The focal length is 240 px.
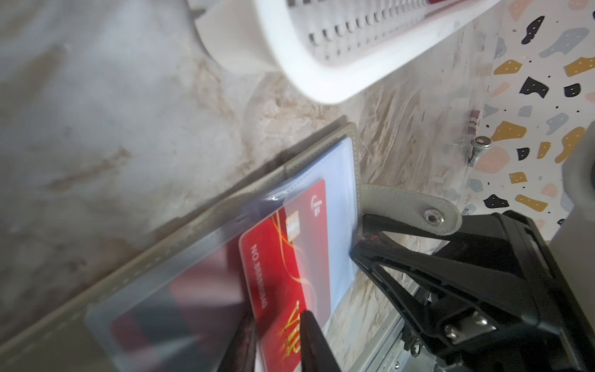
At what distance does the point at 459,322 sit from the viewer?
0.136m

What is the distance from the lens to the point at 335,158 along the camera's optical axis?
123mm

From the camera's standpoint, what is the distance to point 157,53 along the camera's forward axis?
0.059 meters

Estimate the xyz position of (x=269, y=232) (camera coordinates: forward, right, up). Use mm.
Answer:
(92, -12, -17)

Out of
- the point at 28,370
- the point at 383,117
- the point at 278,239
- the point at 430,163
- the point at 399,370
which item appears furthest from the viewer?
the point at 399,370

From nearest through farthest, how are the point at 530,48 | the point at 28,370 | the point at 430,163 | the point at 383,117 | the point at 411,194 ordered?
the point at 28,370, the point at 411,194, the point at 383,117, the point at 430,163, the point at 530,48

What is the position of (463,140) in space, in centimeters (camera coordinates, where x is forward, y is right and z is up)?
(40.7, 26.6, 6.9)

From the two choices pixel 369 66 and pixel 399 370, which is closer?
pixel 369 66

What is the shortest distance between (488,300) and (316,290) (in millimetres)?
80

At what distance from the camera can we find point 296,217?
104 millimetres

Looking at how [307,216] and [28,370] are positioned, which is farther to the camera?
[307,216]

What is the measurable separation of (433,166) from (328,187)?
9.08 inches

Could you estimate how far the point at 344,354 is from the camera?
0.633 feet

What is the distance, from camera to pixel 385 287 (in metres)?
0.153

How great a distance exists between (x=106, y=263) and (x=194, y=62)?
0.188ft

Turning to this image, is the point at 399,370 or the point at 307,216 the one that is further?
the point at 399,370

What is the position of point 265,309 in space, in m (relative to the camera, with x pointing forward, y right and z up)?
(0.096, -0.014, -0.048)

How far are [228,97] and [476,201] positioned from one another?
0.702m

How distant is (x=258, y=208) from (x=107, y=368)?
6.3 centimetres

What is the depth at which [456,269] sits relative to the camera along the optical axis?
0.129 meters

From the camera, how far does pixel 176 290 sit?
7.3 centimetres

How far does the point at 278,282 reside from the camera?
0.327 ft

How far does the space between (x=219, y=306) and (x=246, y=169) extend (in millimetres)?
48
